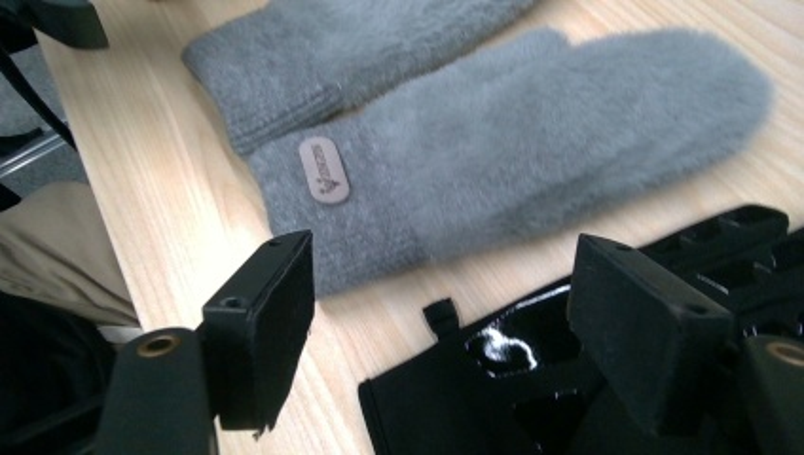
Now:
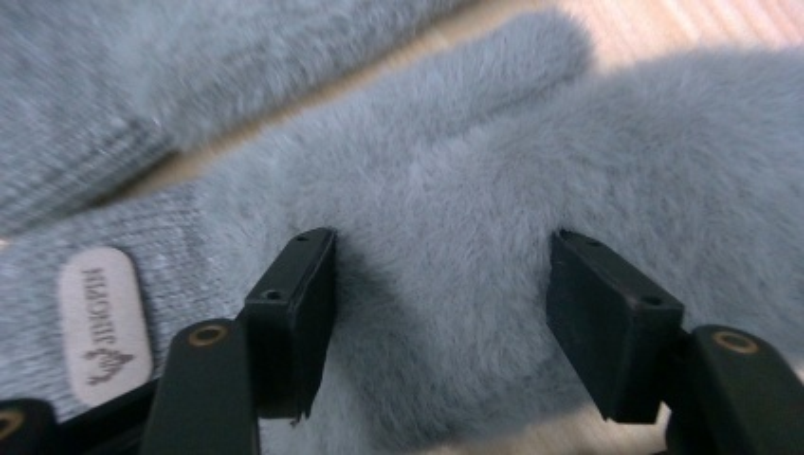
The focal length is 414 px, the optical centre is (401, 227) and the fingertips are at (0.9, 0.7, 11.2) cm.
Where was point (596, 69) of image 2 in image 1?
[571, 44]
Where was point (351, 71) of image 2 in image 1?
[440, 60]
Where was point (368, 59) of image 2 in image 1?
[449, 55]
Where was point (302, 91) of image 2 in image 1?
[414, 71]
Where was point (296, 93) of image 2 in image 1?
[411, 72]
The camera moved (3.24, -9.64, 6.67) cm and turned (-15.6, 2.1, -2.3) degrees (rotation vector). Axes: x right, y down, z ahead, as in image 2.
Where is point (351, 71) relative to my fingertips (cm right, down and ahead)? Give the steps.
Match in image 1: (440, 60)
Lens distortion: small
Corrected for the turn = (440, 60) rotated by (15.6, -2.1, 2.3) degrees = (440, -89)
Parallax in y = -89 - 71 = -160 px
Pixels from centre = -89 - 227 = -316 px
Depth = (focal length * move down - pixels from centre * move ahead) / parallax = (414 * (-9.64) - (-316) * 6.67) / (-160) = (-3990.96 - (-2107.72)) / (-160) = -1883.24 / (-160) = 11.8 cm
Right of the camera = (x - centre x) * depth / focal length = (351 - 401) * 11.8 / 414 = -1.4 cm
Down from the camera = (y - centre y) * depth / focal length = (71 - 227) * 11.8 / 414 = -4.4 cm
From the fingertips = (right, down, depth) - fingertips = (-1.4, -4.4, 11.8) - (0.9, 0.7, 11.2) = (-2.3, -5.1, 0.6) cm
Between the fingers? no
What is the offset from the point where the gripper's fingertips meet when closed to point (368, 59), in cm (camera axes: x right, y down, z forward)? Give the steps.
Match in image 1: (449, 55)
Lens distortion: small
Corrected for the turn = (449, 55) rotated by (15.6, -2.1, 2.3) degrees = (451, -95)
Parallax in y = -95 - 59 = -154 px
Pixels from centre = -95 - 227 = -322 px
Depth = (focal length * move down - pixels from centre * move ahead) / parallax = (414 * (-9.64) - (-322) * 6.67) / (-154) = (-3990.96 - (-2147.74)) / (-154) = -1843.22 / (-154) = 12.0 cm
Right of the camera = (x - centre x) * depth / focal length = (368 - 401) * 12.0 / 414 = -1.0 cm
Down from the camera = (y - centre y) * depth / focal length = (59 - 227) * 12.0 / 414 = -4.9 cm
From the fingertips = (right, down, depth) - fingertips = (-1.0, -4.9, 12.0) - (0.9, 0.7, 11.2) = (-1.9, -5.6, 0.8) cm
Between the fingers? no
